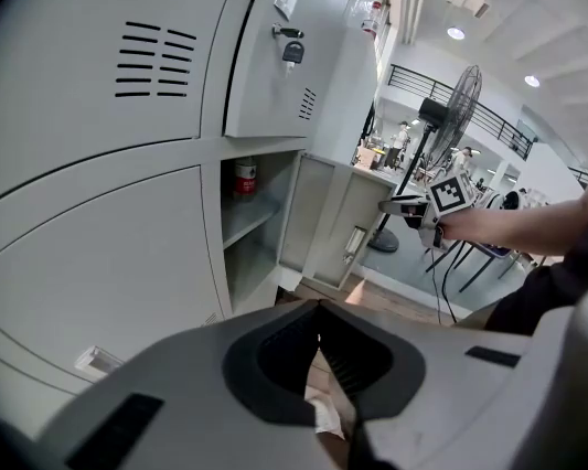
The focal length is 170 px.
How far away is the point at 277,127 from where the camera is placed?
0.799 ft

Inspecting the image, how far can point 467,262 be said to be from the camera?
1.19 meters

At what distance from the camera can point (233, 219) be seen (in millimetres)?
457

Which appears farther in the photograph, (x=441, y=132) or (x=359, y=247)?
(x=441, y=132)

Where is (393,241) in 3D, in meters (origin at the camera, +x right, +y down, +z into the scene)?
(0.831, 0.063, 1.258)

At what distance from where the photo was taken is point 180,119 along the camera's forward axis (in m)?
0.13

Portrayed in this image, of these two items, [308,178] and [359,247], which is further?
[359,247]

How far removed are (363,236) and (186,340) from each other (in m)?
0.46

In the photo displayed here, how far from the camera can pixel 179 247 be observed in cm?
20.3

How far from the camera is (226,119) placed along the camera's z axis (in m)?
0.17

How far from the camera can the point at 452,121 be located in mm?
550

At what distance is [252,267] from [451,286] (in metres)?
1.50

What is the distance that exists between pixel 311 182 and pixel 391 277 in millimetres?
933

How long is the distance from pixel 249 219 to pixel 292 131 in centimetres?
26.7

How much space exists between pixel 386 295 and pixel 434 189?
0.96 metres

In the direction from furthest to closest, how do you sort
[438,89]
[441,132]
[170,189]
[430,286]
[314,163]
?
[438,89] > [430,286] > [441,132] > [314,163] > [170,189]

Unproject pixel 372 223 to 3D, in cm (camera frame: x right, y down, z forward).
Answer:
(21.1, -3.0, 42.0)

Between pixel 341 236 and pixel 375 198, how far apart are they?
0.15 meters

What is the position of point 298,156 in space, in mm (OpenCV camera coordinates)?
(8, -198, 391)

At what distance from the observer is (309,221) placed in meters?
0.49

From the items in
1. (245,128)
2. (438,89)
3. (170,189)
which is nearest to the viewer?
(170,189)

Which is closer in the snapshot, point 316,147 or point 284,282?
point 316,147

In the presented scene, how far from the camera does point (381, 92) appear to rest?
12.798 ft
